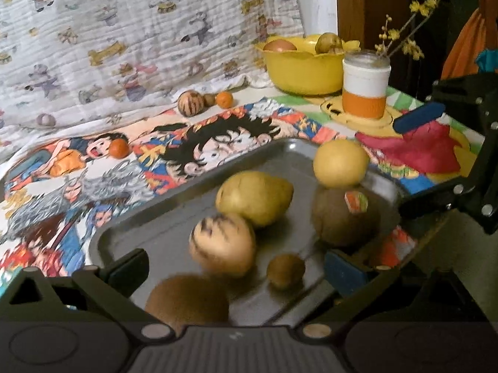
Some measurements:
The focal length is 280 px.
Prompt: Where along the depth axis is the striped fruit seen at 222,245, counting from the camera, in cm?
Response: Depth: 20.0 cm.

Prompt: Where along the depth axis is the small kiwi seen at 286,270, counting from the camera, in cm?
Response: Depth: 19.7 cm.

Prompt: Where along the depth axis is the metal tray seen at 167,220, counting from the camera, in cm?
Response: Depth: 28.8 cm.

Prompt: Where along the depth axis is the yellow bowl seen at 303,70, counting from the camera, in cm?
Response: Depth: 45.3 cm.

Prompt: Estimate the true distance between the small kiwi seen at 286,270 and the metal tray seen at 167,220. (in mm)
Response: Close to 147 mm.

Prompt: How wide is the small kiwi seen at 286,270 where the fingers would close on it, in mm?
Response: Around 31 mm, I'd say.

